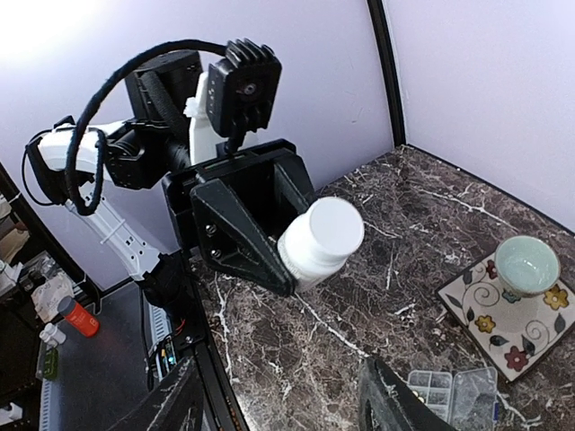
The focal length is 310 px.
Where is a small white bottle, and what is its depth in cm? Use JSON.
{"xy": [316, 244], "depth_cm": 12.9}
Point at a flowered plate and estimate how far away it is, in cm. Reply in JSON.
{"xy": [516, 329], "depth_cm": 35.7}
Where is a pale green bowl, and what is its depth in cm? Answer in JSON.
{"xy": [527, 265], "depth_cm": 39.8}
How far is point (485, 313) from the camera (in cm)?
40.2
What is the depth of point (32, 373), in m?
0.562
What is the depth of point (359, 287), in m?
0.543
